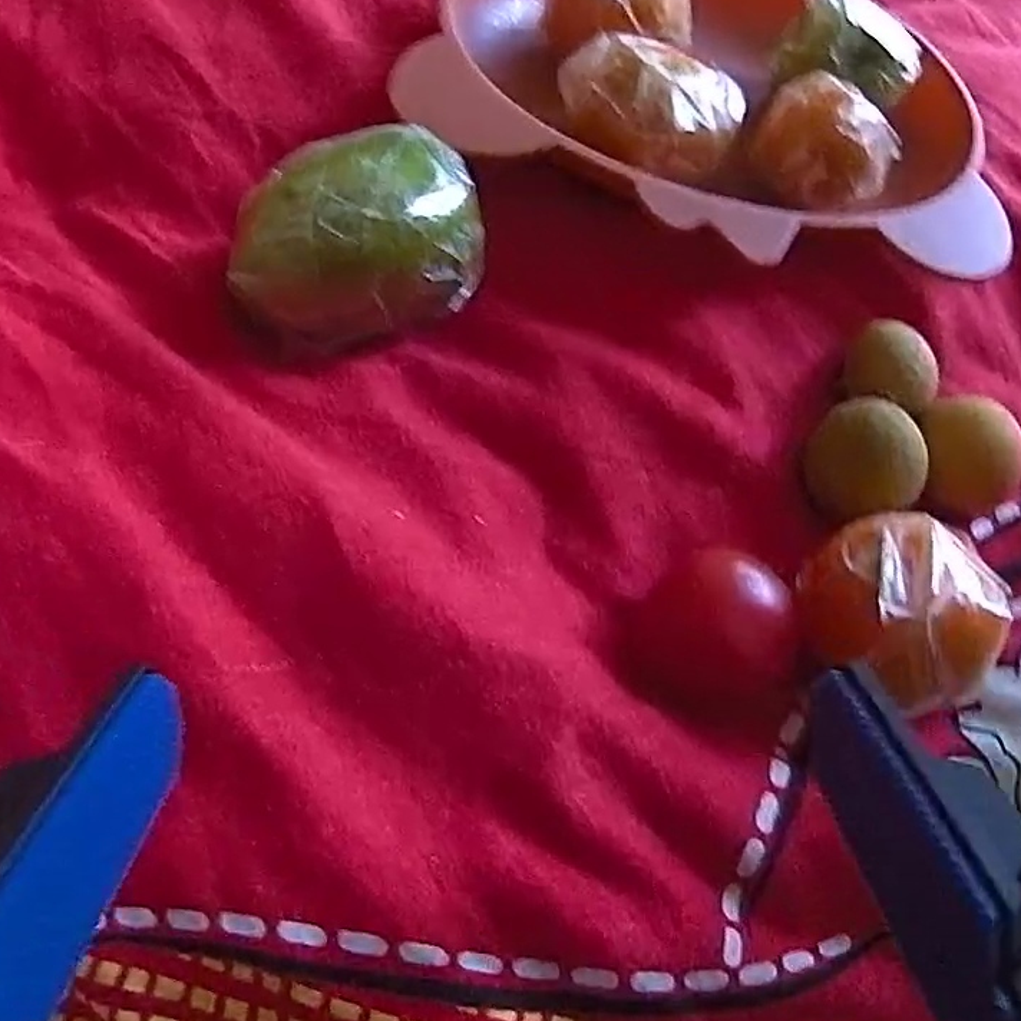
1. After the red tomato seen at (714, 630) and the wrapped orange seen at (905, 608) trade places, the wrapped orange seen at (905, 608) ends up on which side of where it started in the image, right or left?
left
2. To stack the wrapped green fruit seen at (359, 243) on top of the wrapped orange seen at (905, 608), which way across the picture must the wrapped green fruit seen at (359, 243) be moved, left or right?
right
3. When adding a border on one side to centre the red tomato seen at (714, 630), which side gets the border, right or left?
right
